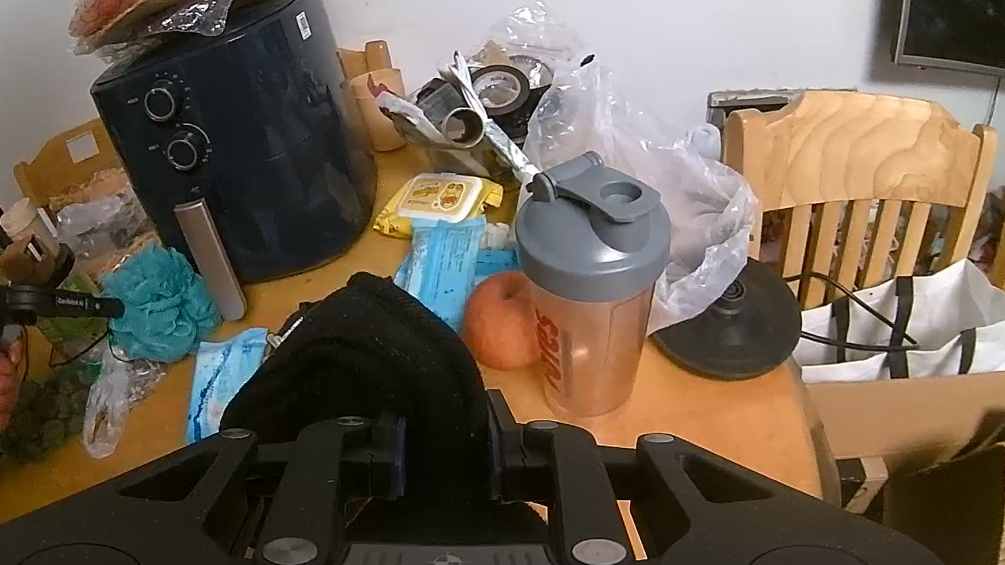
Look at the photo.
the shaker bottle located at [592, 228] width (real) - 0.075 m.
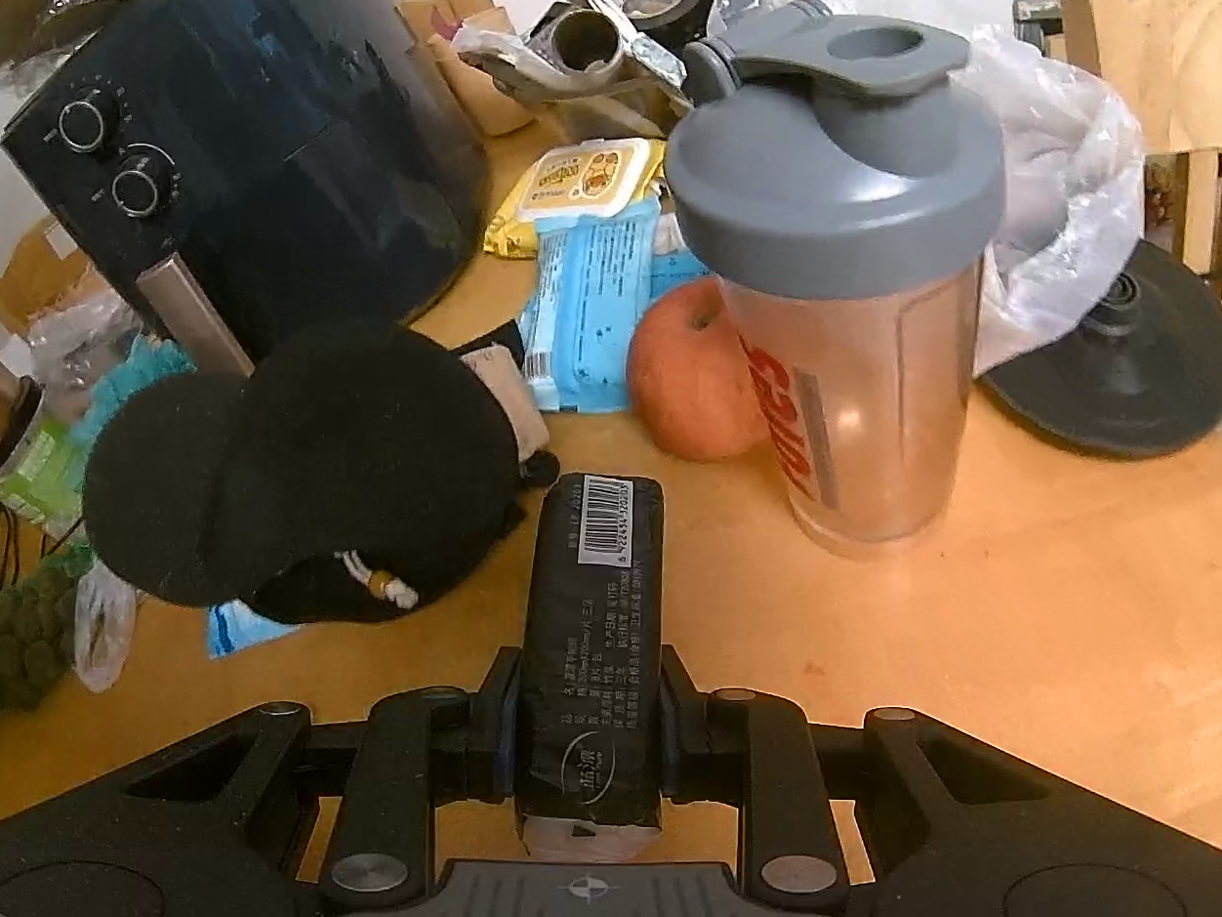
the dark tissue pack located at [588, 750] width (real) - 0.023 m.
